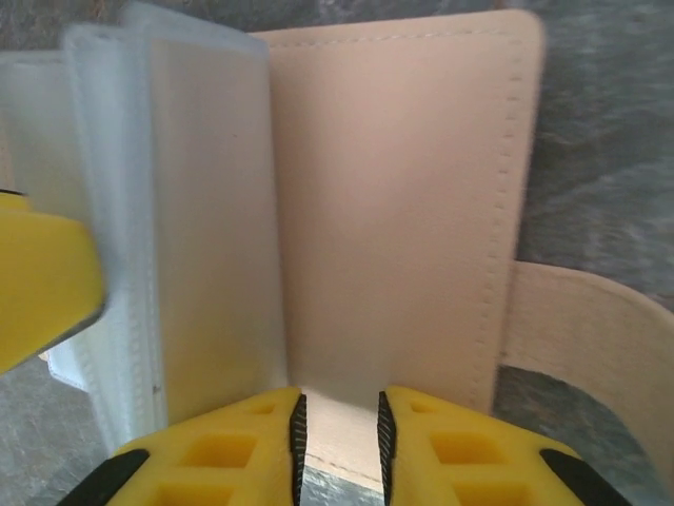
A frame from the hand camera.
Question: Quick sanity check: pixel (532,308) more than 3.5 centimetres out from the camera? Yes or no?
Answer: yes

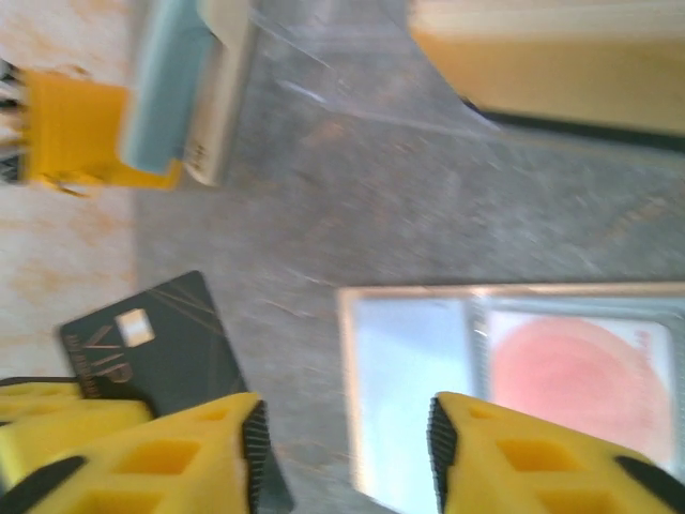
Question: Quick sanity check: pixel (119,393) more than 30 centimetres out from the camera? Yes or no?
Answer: no

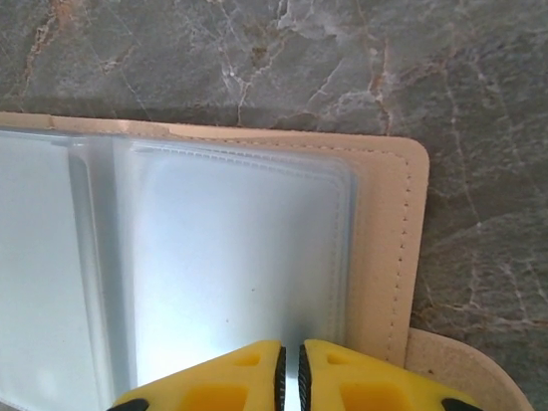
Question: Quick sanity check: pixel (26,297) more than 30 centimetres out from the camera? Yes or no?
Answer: no

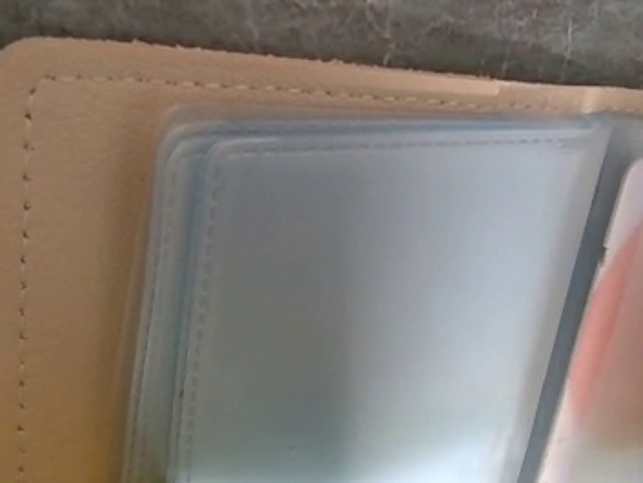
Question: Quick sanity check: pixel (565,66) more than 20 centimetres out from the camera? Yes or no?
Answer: no

